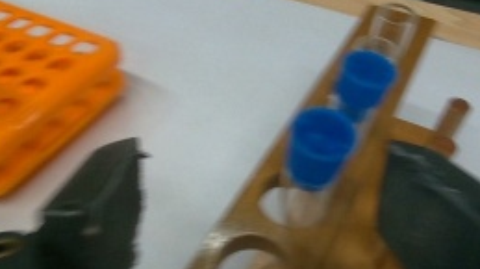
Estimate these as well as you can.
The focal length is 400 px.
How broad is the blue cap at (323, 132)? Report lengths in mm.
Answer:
approx. 14 mm
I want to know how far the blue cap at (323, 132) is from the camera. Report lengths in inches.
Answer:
approx. 3.8 in
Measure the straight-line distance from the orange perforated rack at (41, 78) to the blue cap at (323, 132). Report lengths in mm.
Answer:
approx. 204 mm
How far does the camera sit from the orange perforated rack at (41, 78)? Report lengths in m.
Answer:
approx. 0.247 m
